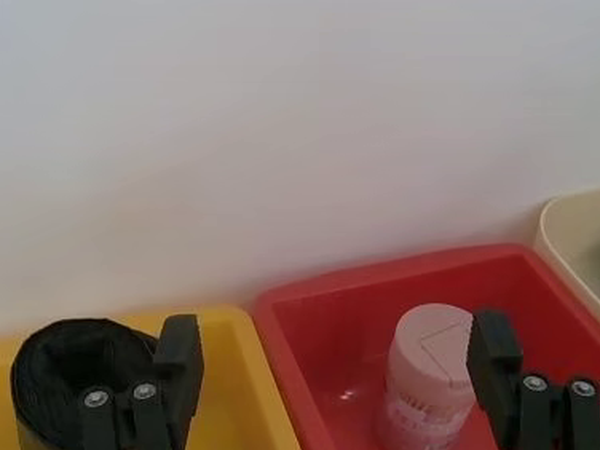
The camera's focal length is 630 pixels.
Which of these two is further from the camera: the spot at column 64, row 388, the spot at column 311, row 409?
The spot at column 311, row 409
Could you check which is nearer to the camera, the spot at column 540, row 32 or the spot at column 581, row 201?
The spot at column 540, row 32
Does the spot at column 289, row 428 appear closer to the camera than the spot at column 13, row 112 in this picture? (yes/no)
No
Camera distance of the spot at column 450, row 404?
304 millimeters
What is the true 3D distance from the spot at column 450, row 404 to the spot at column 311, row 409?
70 millimeters
